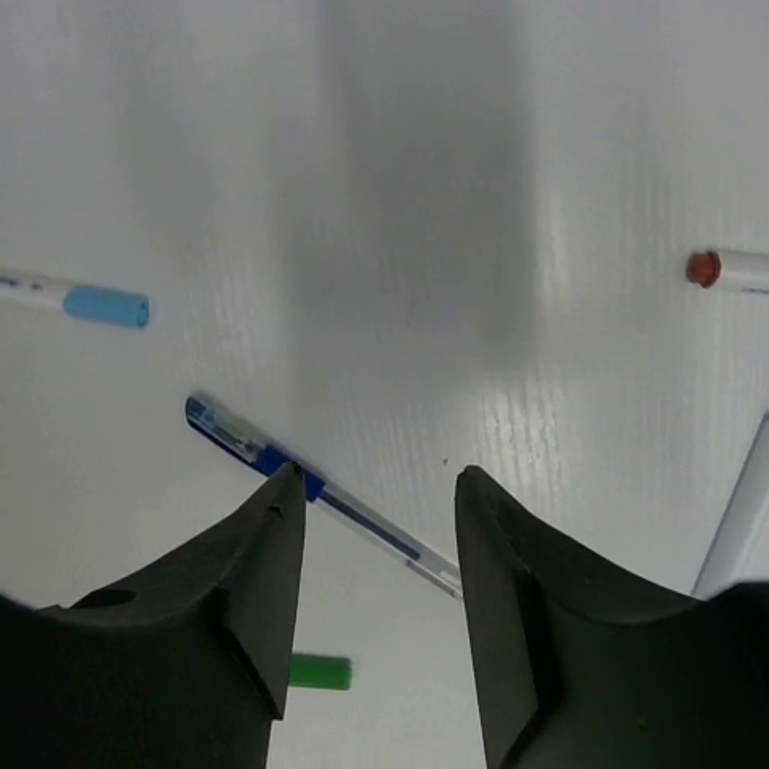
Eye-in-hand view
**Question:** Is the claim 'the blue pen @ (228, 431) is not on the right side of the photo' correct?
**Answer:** Yes

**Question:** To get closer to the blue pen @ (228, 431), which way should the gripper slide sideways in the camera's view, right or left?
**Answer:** Left

